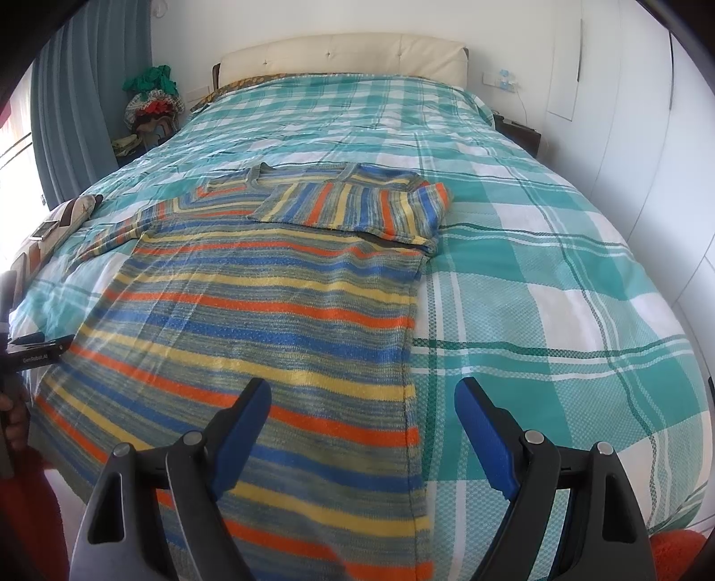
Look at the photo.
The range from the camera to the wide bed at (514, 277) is 23.5 centimetres.
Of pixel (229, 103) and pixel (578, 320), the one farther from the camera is pixel (229, 103).
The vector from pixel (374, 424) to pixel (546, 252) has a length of 26.8 centimetres.
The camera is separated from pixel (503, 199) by 34.5 centimetres.
